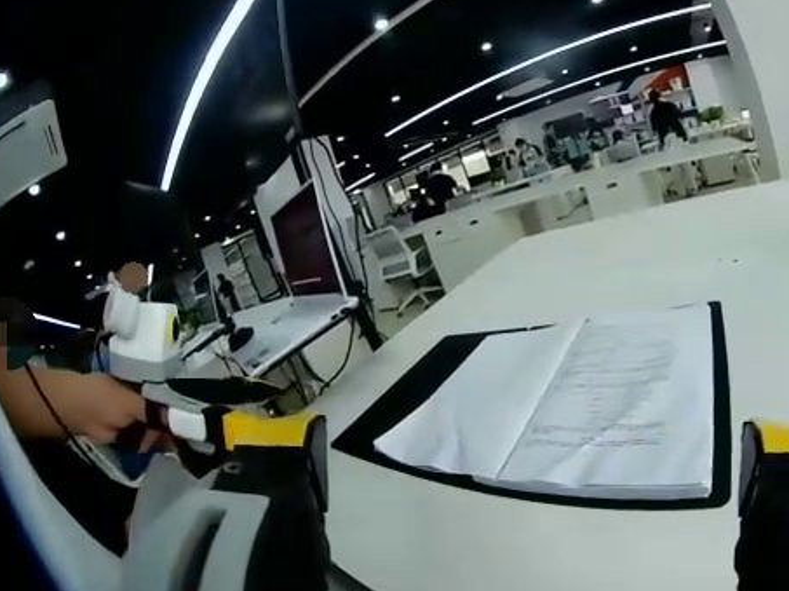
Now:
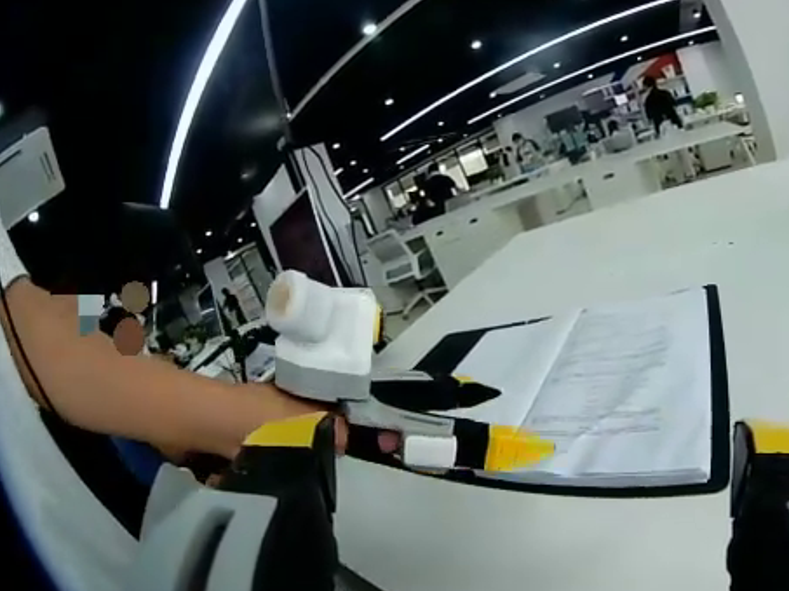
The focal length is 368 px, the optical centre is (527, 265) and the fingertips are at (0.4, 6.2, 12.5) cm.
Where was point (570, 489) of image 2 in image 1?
[572, 499]
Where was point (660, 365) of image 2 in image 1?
[664, 379]
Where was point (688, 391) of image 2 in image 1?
[691, 406]
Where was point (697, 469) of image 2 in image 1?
[699, 484]
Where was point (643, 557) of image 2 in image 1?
[644, 567]
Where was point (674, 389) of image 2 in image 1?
[677, 404]
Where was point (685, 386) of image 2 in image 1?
[688, 401]
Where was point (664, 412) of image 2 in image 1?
[667, 426]
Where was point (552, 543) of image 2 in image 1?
[552, 551]
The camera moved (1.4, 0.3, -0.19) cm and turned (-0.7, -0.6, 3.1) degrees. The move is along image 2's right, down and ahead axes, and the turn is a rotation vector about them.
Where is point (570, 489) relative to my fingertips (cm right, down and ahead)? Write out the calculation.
Match in image 1: (572, 499)
Lens distortion: too large to triangulate
Depth ≈ 25.9 cm
Right of the camera ≈ 3.5 cm
Down from the camera ≈ 18.2 cm
From the fingertips = (right, down, depth) − fingertips = (3.5, 18.2, 25.9) − (0.4, 6.2, 12.5) = (3.1, 12.0, 13.4) cm
Between the fingers? no
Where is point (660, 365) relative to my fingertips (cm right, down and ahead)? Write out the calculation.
Match in image 1: (664, 379)
Lens distortion: too large to triangulate
Depth ≈ 34.3 cm
Right of the camera ≈ 13.4 cm
Down from the camera ≈ 10.0 cm
From the fingertips = (right, down, depth) − fingertips = (13.4, 10.0, 34.3) − (0.4, 6.2, 12.5) = (13.0, 3.8, 21.8) cm
Between the fingers? no
